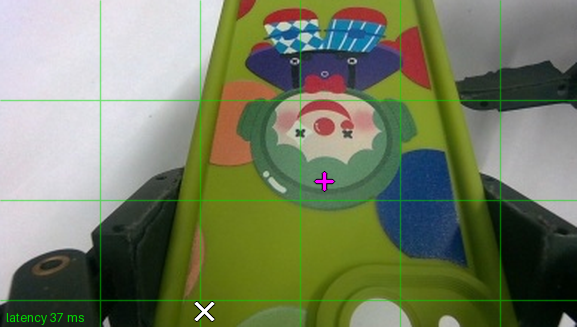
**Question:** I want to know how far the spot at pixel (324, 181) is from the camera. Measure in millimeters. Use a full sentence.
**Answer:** The camera is separated from the spot at pixel (324, 181) by 76 mm.

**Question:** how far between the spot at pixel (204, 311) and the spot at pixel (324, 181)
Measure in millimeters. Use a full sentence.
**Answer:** The distance of the spot at pixel (204, 311) from the spot at pixel (324, 181) is about 38 mm.

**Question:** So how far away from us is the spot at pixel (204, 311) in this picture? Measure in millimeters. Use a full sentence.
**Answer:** The camera sees the spot at pixel (204, 311) at a depth of 66 mm.

